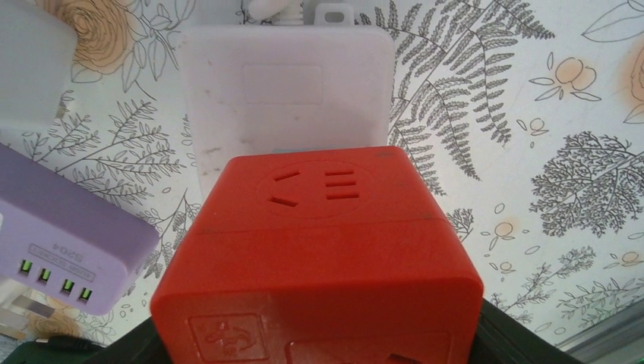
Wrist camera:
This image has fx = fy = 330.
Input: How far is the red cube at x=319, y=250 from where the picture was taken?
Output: 66mm
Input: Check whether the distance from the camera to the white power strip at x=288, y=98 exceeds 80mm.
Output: yes
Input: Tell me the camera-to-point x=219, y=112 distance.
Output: 123mm
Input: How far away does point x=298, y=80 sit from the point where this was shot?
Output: 117mm
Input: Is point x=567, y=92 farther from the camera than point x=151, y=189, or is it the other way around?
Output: point x=151, y=189
